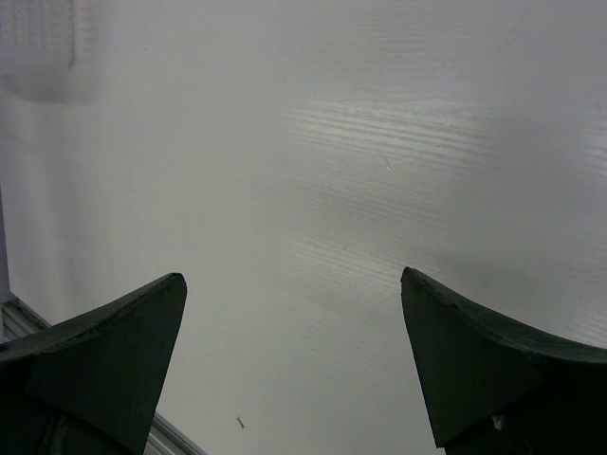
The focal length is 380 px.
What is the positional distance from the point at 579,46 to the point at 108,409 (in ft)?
0.794

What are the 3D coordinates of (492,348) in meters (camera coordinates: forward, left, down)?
(0.077, -0.039, 0.024)

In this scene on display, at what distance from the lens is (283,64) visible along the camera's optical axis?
27.7 centimetres

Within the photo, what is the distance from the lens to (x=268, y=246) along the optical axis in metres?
0.313

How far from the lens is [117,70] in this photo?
15.52 inches

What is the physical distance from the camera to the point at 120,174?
0.421 metres

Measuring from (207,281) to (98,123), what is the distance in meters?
0.234

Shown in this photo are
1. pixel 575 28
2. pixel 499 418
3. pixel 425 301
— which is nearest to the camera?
pixel 499 418

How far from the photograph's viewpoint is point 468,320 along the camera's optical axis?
0.300 feet

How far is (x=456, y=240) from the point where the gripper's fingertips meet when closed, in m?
0.125

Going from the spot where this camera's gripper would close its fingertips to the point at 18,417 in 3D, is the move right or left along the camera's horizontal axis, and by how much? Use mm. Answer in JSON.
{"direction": "left", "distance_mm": 44}

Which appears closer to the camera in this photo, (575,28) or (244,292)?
(575,28)

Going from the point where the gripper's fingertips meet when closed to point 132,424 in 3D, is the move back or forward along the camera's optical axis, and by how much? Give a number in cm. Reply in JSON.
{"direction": "back", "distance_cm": 4.6}

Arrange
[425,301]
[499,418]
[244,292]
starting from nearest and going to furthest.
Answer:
[499,418] < [425,301] < [244,292]

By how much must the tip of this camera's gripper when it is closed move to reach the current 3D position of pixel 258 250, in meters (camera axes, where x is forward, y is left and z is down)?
(0.172, 0.035, -0.002)

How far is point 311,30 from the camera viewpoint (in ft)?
0.851

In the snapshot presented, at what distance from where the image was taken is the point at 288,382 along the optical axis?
327 millimetres

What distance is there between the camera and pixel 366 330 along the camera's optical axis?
27.3 cm

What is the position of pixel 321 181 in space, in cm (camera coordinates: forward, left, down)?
(27.4, -1.1, -3.6)

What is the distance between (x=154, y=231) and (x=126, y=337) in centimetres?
32.5

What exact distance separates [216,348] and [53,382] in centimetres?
31.9

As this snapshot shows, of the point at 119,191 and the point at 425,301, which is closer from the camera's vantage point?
the point at 425,301

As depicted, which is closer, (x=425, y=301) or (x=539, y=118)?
(x=425, y=301)

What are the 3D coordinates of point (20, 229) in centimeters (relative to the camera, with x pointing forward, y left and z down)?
(61.5, 47.3, -0.1)

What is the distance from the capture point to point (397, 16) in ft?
0.740

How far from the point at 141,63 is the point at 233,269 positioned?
0.739 ft

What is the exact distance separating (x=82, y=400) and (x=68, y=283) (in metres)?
0.554
